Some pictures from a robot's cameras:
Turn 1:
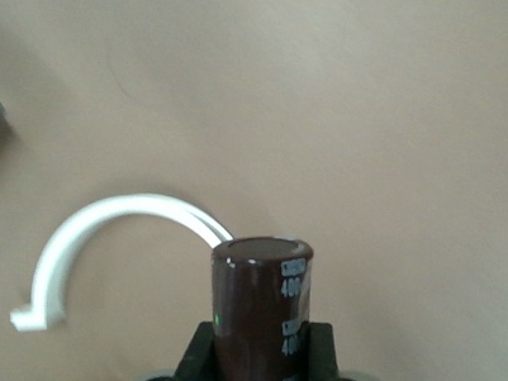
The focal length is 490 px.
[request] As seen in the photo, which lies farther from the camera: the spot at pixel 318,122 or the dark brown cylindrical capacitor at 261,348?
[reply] spot at pixel 318,122
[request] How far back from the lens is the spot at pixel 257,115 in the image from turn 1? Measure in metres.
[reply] 0.343
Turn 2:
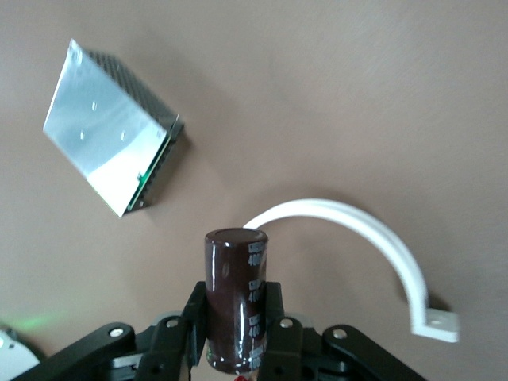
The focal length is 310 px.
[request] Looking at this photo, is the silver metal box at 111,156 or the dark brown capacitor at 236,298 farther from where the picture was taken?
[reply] silver metal box
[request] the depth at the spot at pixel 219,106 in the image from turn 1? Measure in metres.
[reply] 0.349
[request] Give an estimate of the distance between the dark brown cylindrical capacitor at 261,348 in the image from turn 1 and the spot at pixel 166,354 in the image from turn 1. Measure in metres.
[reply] 0.257
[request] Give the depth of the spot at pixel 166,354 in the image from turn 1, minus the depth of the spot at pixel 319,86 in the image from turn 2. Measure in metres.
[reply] 0.147
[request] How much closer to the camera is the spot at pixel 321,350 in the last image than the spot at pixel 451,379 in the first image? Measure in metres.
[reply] 0.218
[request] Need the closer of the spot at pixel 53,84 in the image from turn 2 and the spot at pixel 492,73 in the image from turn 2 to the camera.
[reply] spot at pixel 492,73 in the image from turn 2
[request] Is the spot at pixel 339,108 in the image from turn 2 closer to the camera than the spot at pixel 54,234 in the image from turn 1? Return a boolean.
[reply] True
